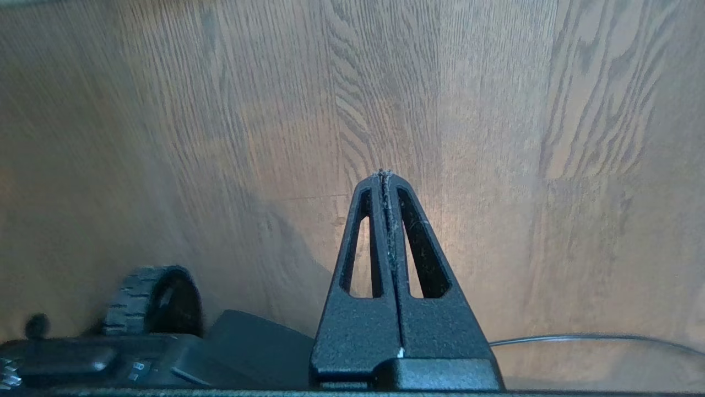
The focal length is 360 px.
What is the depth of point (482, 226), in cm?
48.7
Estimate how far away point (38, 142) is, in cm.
46.7
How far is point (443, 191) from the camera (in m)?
0.468
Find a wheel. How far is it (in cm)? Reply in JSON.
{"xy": [155, 306], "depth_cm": 44.9}
